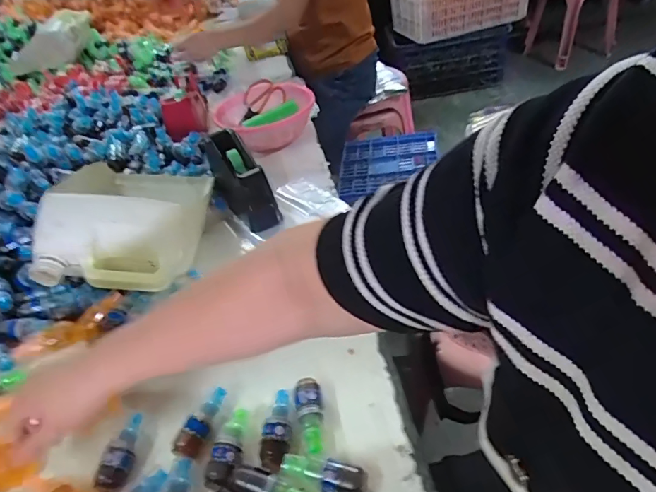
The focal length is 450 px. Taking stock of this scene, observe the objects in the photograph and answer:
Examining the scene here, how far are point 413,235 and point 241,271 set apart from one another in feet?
0.539

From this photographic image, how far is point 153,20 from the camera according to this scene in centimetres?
158.6

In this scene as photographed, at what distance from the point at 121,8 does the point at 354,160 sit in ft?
4.199

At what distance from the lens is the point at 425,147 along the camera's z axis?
1250 mm

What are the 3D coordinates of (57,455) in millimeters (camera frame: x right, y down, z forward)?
(-294, 228, 480)

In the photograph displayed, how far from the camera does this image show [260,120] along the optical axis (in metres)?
0.923

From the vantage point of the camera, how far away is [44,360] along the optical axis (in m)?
0.586

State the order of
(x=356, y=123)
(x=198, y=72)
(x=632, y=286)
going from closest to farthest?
(x=632, y=286), (x=198, y=72), (x=356, y=123)

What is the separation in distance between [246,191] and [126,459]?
397mm

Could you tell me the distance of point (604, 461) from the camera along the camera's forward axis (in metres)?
0.209

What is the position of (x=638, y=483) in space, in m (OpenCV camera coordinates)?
(0.134, 0.102, 0.198)

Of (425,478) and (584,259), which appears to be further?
(425,478)

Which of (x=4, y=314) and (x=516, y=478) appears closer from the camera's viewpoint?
(x=516, y=478)

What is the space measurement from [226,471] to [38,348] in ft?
1.116

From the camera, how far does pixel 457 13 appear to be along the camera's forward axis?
2280 mm

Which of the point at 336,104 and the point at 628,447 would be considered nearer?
the point at 628,447

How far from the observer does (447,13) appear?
7.389 feet

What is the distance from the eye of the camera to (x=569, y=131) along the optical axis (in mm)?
199

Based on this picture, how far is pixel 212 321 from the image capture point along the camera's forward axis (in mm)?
391

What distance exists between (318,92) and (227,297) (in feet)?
3.412

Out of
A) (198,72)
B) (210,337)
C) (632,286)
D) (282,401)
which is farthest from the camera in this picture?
(198,72)

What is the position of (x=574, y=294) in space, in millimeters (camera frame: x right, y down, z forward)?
(108, 21, 201)

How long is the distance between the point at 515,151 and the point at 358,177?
0.986m
